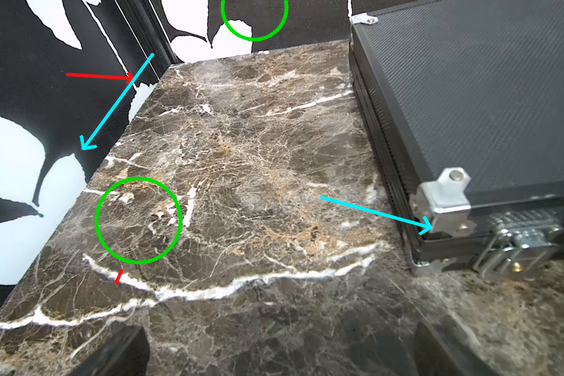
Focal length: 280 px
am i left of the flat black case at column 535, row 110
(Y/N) Y
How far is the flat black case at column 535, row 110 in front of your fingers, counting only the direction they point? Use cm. roughly 8.0cm
